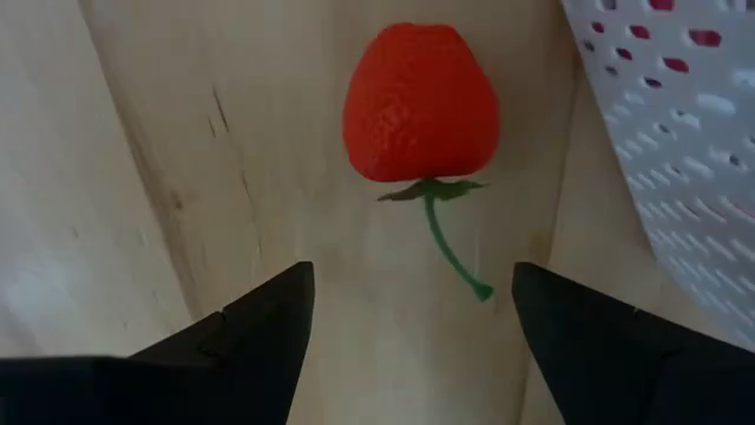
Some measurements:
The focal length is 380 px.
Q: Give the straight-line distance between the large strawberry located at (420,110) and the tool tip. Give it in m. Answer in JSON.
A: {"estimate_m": 0.049}
